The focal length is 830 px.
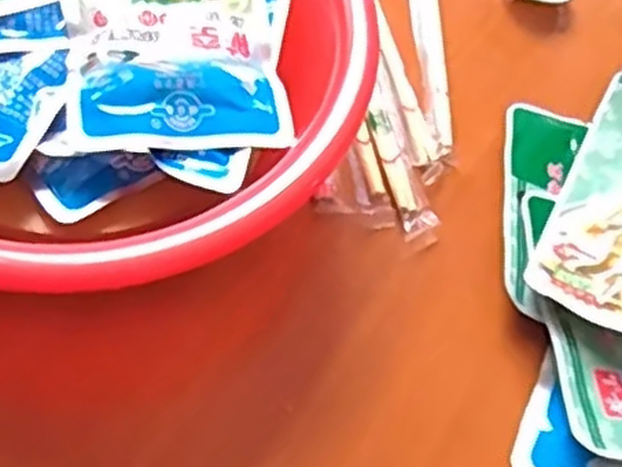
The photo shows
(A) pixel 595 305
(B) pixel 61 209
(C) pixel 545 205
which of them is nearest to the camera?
(B) pixel 61 209

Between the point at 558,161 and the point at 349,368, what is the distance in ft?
0.470

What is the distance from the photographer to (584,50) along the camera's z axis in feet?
1.433

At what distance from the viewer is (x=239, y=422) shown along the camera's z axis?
32.2cm

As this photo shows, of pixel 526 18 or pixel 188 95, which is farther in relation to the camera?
pixel 526 18

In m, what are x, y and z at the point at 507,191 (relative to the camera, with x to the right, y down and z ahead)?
(0.085, -0.019, 0.379)

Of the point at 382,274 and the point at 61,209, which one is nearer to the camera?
the point at 61,209

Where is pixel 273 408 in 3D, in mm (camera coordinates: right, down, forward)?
(-15, 65, 326)

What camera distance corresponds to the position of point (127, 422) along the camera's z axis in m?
0.319

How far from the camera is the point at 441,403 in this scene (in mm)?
332

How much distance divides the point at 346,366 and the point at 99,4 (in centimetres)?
17.6

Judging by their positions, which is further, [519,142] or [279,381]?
[519,142]

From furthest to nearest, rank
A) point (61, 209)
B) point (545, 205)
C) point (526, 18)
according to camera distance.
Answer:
point (526, 18), point (545, 205), point (61, 209)

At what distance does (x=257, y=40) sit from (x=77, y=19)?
7.6 cm

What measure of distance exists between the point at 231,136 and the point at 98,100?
0.053 meters

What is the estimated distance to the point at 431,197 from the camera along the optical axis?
376mm

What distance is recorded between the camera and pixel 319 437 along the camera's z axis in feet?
1.055

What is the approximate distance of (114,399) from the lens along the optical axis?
0.322 metres

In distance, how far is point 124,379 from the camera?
0.326 m

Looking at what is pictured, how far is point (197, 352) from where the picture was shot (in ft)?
1.092

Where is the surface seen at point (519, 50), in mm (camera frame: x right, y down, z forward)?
(106, -94, 433)

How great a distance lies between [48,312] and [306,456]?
11.5 cm

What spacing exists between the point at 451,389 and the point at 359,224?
0.250ft
